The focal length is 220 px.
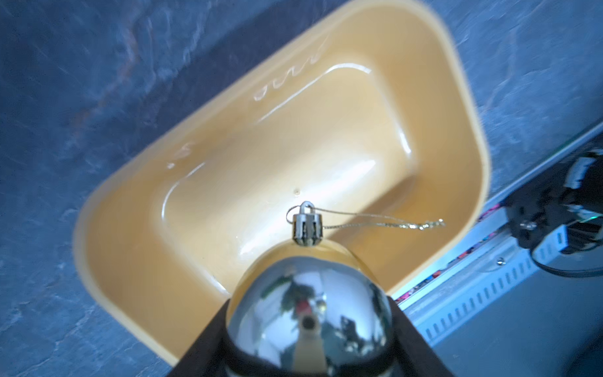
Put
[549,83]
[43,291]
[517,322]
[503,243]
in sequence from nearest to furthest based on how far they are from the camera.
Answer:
[43,291], [549,83], [503,243], [517,322]

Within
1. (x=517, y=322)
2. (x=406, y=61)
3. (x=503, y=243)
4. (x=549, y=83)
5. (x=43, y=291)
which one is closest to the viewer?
(x=406, y=61)

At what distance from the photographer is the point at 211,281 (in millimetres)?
201

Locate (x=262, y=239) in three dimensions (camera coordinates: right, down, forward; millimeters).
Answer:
(-35, 44, 202)

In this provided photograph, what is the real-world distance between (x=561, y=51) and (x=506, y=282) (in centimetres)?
25.0

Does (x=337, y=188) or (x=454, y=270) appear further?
(x=454, y=270)

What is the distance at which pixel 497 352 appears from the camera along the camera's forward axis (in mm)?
312

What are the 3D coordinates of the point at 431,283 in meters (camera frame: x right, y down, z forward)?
(0.152, 0.104, 0.259)

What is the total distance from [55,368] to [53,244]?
0.11 meters

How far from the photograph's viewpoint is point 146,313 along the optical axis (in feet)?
0.47

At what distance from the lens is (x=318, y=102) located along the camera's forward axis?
0.18m

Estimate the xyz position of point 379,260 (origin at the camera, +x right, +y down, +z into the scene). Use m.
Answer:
(0.067, 0.057, 0.189)

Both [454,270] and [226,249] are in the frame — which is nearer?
[226,249]

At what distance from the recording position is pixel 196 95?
6.65 inches

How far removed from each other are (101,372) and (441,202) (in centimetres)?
33.3

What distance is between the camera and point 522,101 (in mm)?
225

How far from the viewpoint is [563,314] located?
32.2cm

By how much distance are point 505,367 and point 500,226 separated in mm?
224

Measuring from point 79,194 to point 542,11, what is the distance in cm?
43.3

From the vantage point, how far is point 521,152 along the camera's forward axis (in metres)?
0.24

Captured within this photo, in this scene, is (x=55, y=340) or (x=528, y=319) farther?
(x=528, y=319)

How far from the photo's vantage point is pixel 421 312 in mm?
266

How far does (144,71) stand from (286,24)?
109 mm
